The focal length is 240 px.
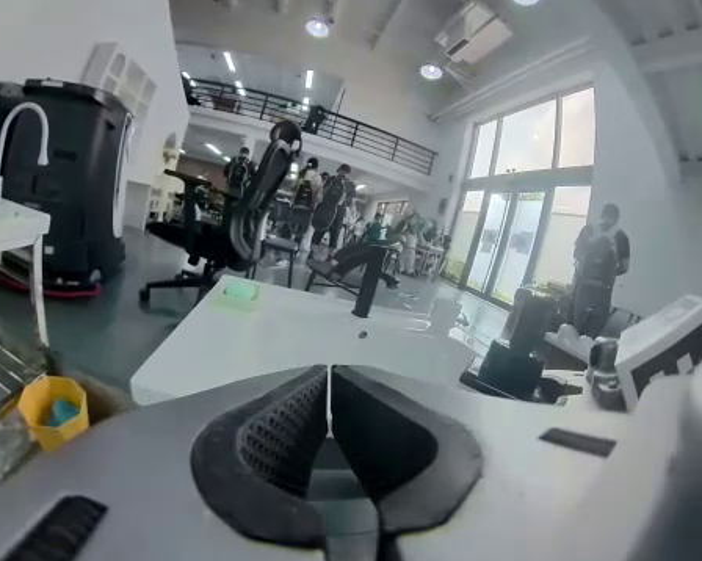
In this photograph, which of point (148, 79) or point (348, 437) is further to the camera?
point (148, 79)

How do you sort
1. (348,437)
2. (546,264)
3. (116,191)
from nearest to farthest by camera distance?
(348,437), (116,191), (546,264)

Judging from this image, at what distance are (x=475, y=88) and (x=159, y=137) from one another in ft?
21.995

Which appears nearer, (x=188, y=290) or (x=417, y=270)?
(x=188, y=290)

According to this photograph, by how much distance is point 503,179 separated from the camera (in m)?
4.433

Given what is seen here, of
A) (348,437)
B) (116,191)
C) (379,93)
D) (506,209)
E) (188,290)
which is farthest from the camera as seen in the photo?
(379,93)

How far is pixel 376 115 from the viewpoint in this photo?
5494 millimetres

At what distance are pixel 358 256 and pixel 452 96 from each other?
6756 mm

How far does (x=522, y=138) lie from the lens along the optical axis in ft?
12.995

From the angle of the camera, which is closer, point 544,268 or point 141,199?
point 141,199

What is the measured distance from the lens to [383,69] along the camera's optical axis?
484.9 cm

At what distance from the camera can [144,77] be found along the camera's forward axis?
1.507 metres

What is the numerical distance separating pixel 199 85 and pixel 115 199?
6.352m

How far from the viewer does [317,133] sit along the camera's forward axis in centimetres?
538.4

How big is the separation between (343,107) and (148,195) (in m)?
5.290

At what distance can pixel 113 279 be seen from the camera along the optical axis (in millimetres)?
1058

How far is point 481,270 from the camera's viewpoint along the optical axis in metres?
4.840

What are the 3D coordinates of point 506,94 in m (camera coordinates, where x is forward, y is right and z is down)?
(3.878, 3.648, -4.006)

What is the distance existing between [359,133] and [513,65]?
406.7cm

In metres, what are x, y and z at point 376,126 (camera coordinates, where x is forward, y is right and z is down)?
(5.640, 0.786, -4.189)

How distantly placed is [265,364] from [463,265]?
572.3cm

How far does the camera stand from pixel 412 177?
627.0cm

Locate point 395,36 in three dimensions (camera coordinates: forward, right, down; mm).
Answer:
(4016, 1279, -5905)
